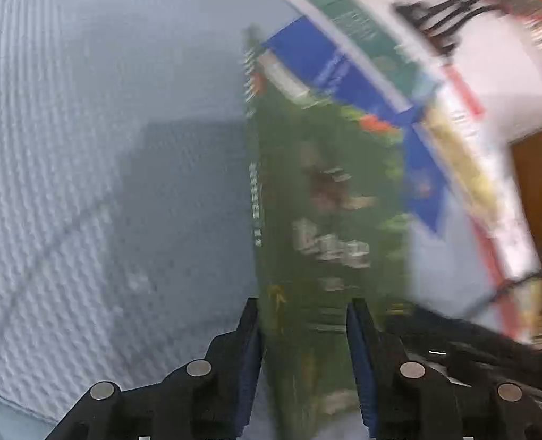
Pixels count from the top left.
[INFO] further back: pixel (235, 96) or pixel (94, 362): pixel (235, 96)
[INFO] Distance (pixel (94, 362), pixel (205, 379)): 8.1 cm
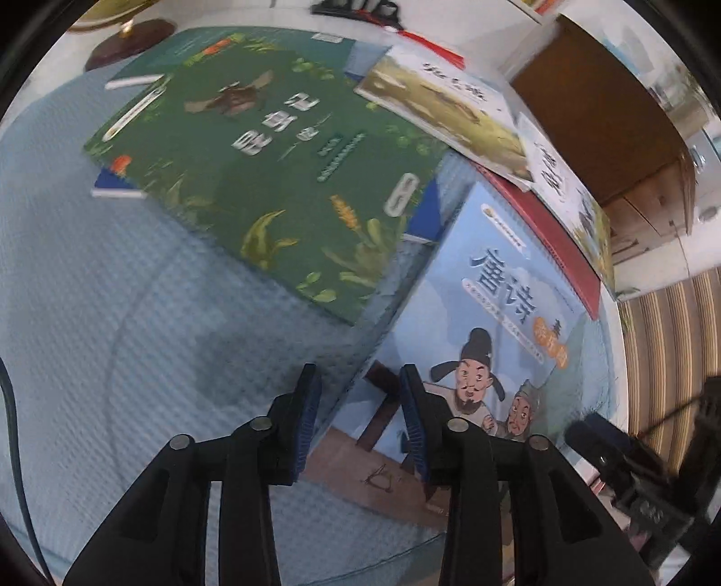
[INFO] further back: pixel (519, 425) or pixel (337, 482): pixel (519, 425)
[INFO] Distance (pixel (519, 425), pixel (405, 230)): 14.5 cm
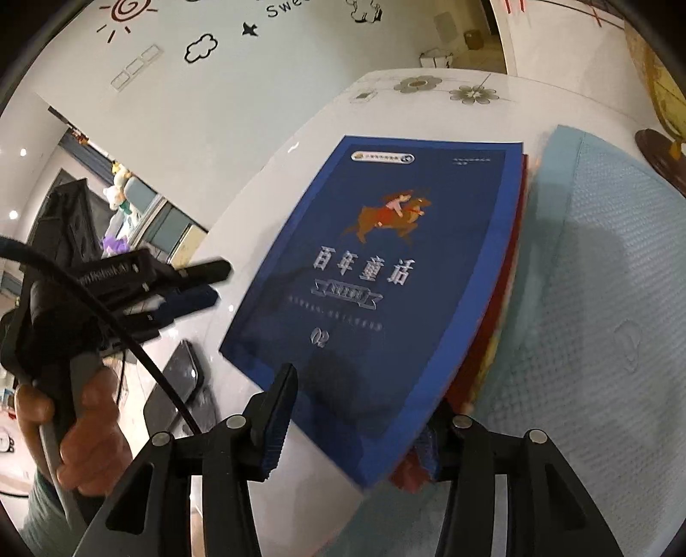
[INFO] further back: pixel (495, 174) or pixel (191, 335): pixel (191, 335)
[INFO] Distance (pixel (191, 335), pixel (521, 327)): 35.5 cm
